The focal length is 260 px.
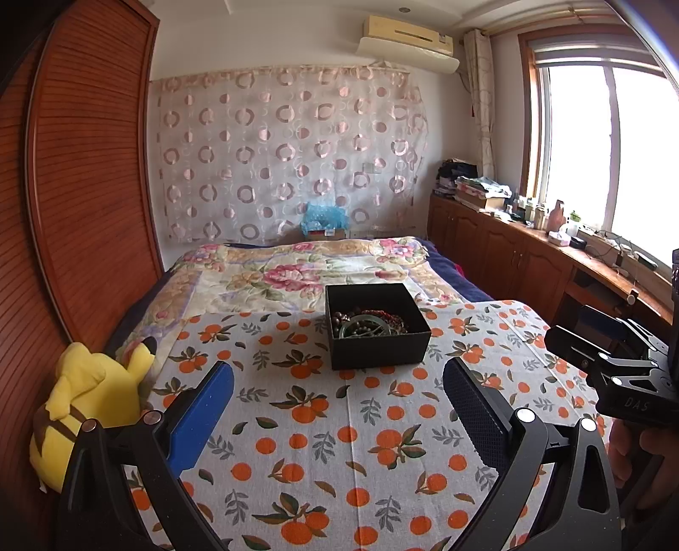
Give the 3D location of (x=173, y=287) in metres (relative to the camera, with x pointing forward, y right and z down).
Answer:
(0.957, -0.707, -0.006)

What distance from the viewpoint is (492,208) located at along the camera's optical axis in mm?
1590

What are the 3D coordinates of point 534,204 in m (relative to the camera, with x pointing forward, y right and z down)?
(1.406, 1.390, -0.600)

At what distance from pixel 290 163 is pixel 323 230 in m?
0.61

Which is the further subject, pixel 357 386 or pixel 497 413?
pixel 357 386

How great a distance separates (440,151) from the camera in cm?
200.6

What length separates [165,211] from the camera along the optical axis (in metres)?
1.77

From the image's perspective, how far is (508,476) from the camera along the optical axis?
0.04m

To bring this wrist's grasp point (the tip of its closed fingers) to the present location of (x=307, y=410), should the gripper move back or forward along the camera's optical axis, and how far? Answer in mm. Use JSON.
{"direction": "forward", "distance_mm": 143}

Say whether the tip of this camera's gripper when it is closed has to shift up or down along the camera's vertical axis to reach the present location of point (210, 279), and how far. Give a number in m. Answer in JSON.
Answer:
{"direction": "up", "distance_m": 0.079}

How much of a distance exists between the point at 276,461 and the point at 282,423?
0.05 m

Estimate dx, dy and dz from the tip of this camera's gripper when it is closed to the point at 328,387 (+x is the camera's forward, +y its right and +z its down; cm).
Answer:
(17.5, -1.3, 8.7)

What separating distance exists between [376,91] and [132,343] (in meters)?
2.27

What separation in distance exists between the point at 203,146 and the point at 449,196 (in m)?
2.07

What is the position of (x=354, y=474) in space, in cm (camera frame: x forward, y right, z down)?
(20.7, 1.5, 18.1)

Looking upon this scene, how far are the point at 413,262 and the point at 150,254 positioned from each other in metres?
1.37

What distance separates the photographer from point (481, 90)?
1.45 metres

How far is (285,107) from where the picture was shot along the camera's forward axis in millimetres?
1630

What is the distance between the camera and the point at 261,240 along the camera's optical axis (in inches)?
82.91

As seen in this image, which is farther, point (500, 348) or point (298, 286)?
point (298, 286)

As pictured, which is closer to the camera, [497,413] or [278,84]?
[497,413]

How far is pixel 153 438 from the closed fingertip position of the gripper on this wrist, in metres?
0.10

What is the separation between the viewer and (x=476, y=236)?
1673mm

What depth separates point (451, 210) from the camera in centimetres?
193.6

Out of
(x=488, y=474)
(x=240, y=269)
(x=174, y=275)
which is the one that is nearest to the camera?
(x=488, y=474)

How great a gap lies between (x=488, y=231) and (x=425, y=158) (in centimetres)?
93.0

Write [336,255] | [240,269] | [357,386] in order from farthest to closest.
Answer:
[336,255]
[240,269]
[357,386]
